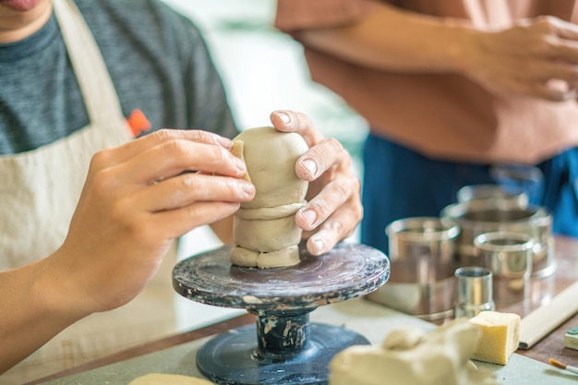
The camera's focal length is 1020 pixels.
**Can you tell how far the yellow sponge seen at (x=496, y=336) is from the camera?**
70.4 centimetres

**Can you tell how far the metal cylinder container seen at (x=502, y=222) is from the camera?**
97.6 centimetres

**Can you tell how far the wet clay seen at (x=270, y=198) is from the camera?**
72.1 centimetres

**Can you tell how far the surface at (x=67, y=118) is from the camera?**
87.0 centimetres

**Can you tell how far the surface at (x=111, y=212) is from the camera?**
64.9 centimetres

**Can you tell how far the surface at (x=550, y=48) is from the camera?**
89.9 centimetres

